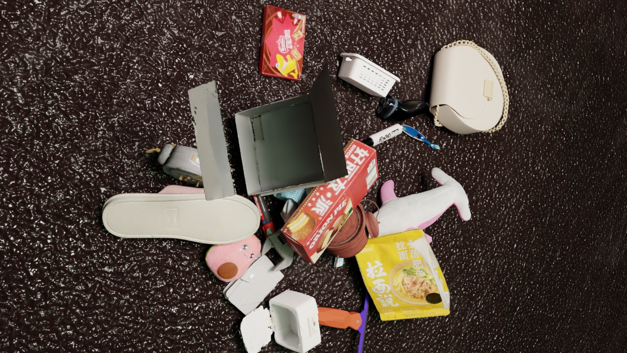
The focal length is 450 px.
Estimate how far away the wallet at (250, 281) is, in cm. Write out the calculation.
Endpoints: (231, 304), (274, 265)
Actual span ~ 11.7 cm
Span in pixels = sqrt((274 - 231)**2 + (304 - 265)**2) = 58 px
Depth = focal length * actual span / span in pixels = 450 * 11.7 / 58 = 90.8 cm
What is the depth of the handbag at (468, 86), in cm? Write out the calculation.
Endpoints: (467, 40), (467, 134)
Actual span ~ 23.6 cm
Span in pixels = 134 - 40 = 94 px
Depth = focal length * actual span / span in pixels = 450 * 23.6 / 94 = 113.0 cm
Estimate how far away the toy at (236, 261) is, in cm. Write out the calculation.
Endpoints: (205, 262), (261, 248)
Actual span ~ 11.2 cm
Span in pixels = sqrt((261 - 205)**2 + (262 - 248)**2) = 58 px
Depth = focal length * actual span / span in pixels = 450 * 11.2 / 58 = 86.9 cm
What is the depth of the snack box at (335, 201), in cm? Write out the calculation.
Endpoints: (372, 147), (294, 251)
Actual span ~ 25.5 cm
Span in pixels = sqrt((372 - 294)**2 + (251 - 147)**2) = 130 px
Depth = focal length * actual span / span in pixels = 450 * 25.5 / 130 = 88.3 cm
